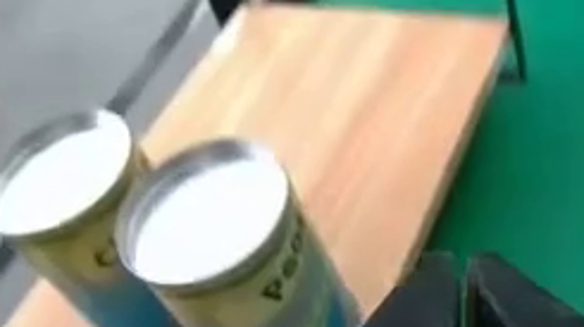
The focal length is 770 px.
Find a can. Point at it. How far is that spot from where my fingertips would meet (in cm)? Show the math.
Where the fingertips would meet: at (462, 286), depth: about 11.0 cm
Can: at (222, 249), depth: about 27.2 cm
Forward = object depth - fingertip depth = 27.2 - 11.0 = 16.2 cm
Right of the fingertips: about -6.9 cm
Down from the fingertips: about 1.6 cm
Total distance = sqrt(forward^2 + right^2 + down^2) = sqrt(16.2^2 + (-6.9)^2 + 1.6^2) = 17.7 cm
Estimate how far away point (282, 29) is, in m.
0.512
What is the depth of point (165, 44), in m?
2.166
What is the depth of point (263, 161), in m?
0.294
